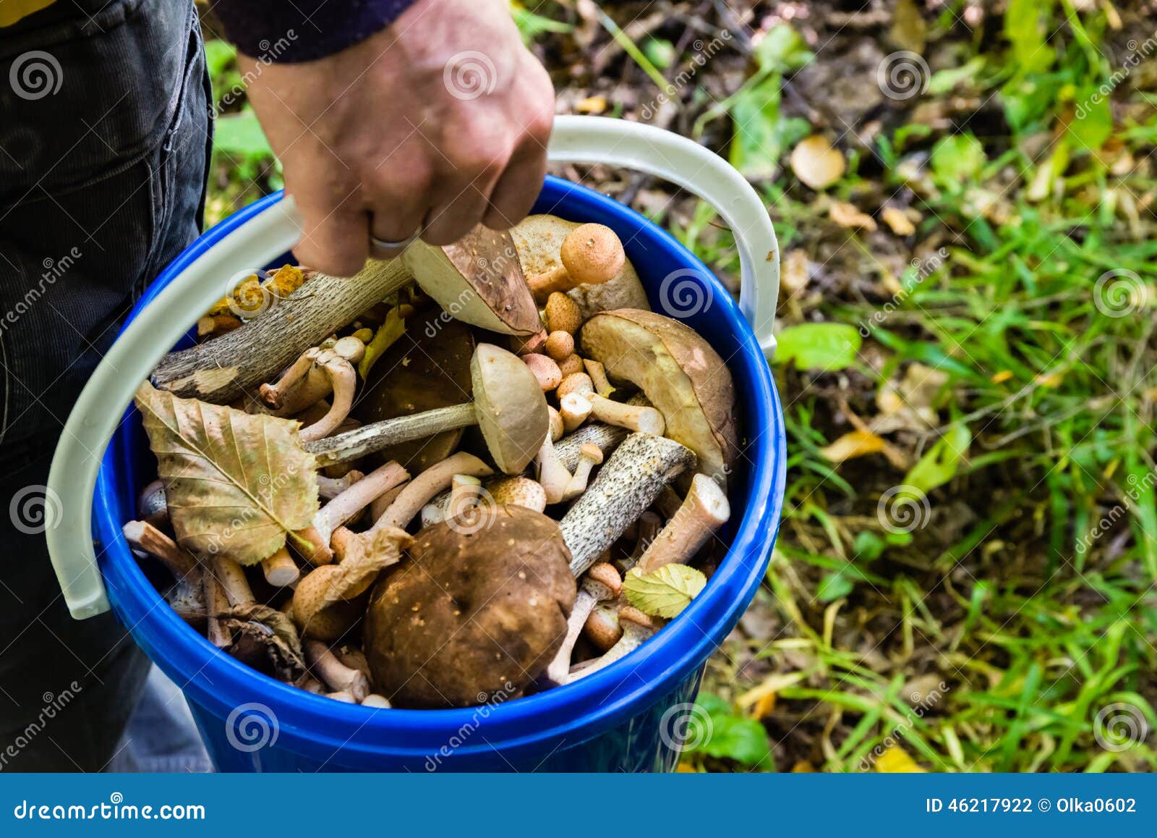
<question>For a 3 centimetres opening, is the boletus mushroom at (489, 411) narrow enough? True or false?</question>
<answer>false</answer>
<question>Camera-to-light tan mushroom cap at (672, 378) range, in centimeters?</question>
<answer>Around 61.4 centimetres.</answer>
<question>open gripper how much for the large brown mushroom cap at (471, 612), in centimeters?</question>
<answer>roughly 9.1 centimetres</answer>
